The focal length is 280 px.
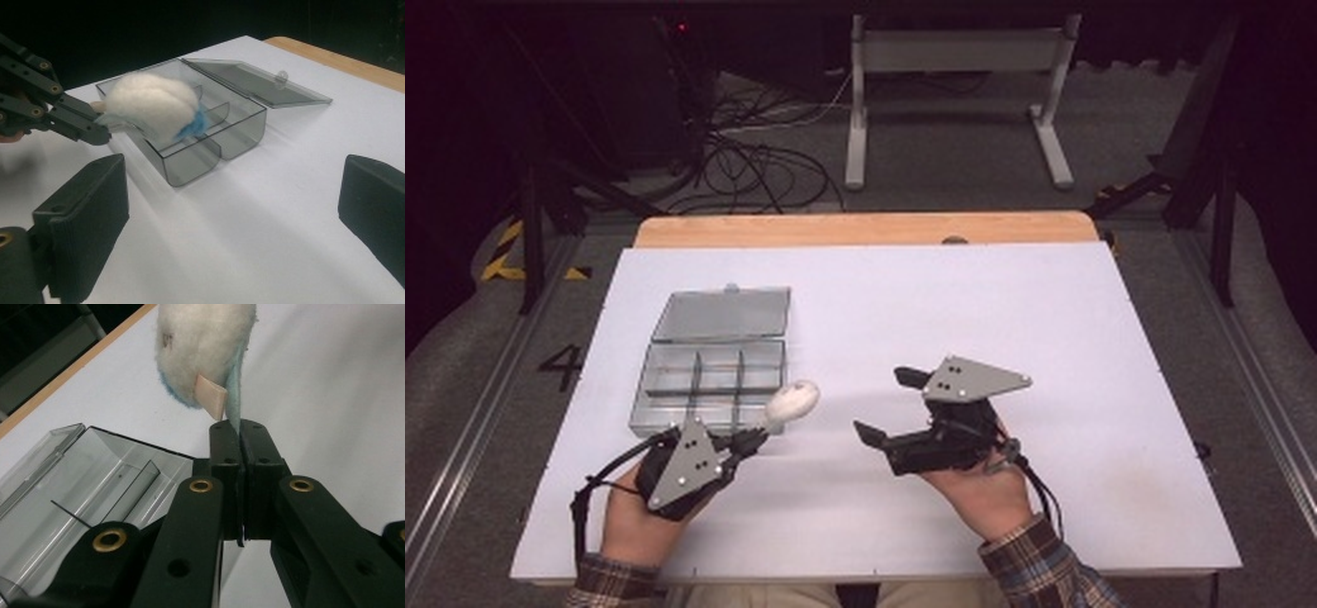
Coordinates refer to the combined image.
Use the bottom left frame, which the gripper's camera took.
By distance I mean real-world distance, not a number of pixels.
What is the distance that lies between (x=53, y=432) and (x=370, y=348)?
1.101ft

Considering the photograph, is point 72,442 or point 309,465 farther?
point 72,442

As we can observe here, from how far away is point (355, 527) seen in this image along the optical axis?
0.058 metres

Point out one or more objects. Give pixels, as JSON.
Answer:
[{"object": "clear compartment box", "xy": [75, 488]}]

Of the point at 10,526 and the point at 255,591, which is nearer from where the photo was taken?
the point at 255,591

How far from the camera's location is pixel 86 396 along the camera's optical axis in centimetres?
36.5

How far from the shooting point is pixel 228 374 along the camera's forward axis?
96 mm

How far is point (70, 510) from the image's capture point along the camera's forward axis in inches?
8.93

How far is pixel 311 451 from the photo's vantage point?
18.9 cm

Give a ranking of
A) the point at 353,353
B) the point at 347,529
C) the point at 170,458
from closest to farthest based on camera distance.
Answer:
the point at 347,529 < the point at 170,458 < the point at 353,353

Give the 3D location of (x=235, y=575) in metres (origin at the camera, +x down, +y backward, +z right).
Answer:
(0.068, -0.154, 0.019)

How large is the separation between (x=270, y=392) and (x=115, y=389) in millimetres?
201

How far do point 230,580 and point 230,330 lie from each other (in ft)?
0.424

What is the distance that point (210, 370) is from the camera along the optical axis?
9.3 cm

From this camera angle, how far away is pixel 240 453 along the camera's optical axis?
0.095m

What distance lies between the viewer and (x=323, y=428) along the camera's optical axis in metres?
0.198

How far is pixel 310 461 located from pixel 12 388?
1784mm

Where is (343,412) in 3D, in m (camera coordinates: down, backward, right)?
(-0.033, -0.200, 0.106)
